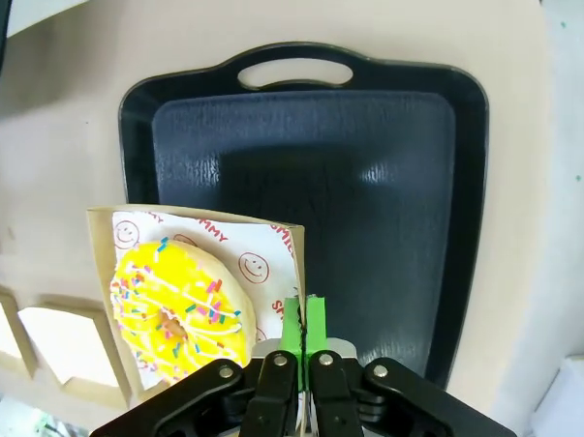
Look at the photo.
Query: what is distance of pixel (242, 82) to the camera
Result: 0.257 m
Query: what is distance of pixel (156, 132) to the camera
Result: 0.281 m
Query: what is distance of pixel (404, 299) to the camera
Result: 0.299 m
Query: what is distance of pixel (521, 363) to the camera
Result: 1.259 m
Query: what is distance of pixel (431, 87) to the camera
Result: 0.240 m
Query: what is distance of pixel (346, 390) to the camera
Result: 0.087 m
